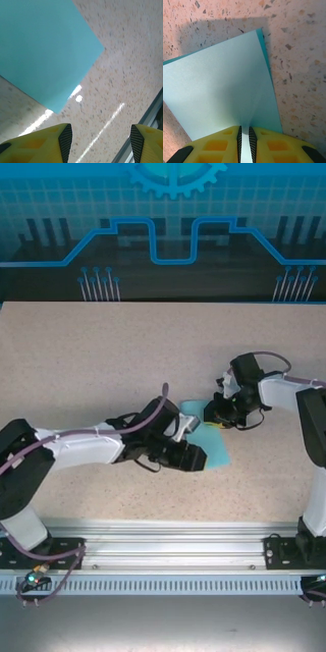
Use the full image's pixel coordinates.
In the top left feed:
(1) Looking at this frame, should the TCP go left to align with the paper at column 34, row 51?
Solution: Yep
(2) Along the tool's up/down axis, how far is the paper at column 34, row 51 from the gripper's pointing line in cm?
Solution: 4.5 up
